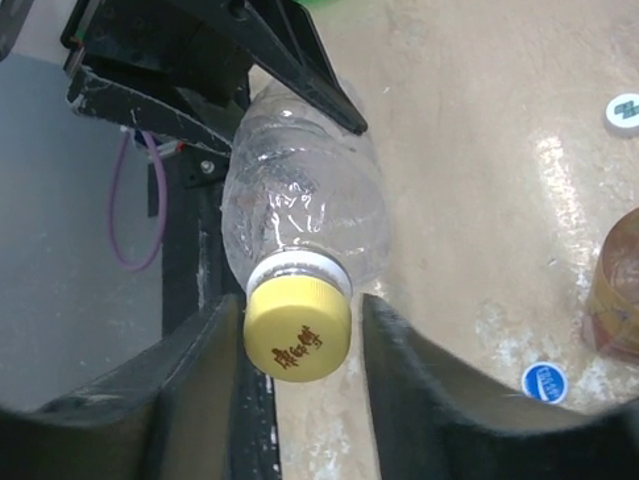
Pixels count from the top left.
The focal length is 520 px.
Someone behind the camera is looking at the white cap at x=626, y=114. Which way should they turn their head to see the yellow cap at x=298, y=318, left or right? left
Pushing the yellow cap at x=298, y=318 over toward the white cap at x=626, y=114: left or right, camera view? right
